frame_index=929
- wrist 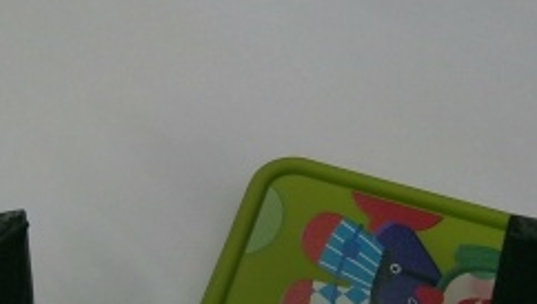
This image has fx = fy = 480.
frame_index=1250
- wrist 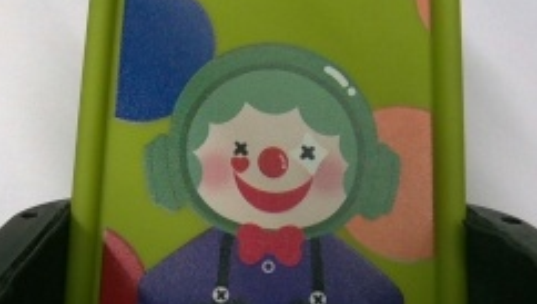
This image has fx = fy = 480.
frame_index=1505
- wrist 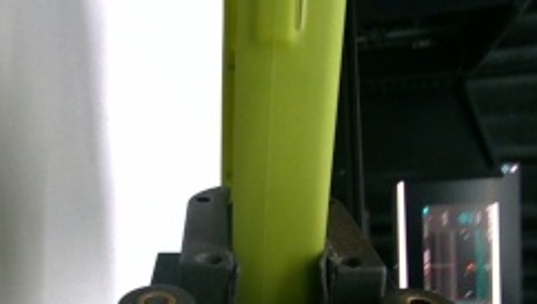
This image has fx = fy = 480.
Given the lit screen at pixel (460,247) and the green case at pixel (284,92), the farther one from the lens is the lit screen.
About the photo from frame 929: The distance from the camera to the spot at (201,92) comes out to 190 mm.
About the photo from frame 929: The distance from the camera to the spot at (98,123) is 176 mm.
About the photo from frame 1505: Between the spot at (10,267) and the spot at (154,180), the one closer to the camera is the spot at (10,267).
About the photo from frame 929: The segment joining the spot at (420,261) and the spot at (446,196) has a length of 35 mm.
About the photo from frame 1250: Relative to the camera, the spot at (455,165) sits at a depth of 86 mm.
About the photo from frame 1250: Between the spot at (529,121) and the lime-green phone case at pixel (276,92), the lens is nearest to the lime-green phone case at pixel (276,92).
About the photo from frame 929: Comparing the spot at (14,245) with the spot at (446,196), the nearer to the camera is the spot at (14,245).
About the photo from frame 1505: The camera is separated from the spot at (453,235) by 1593 mm.
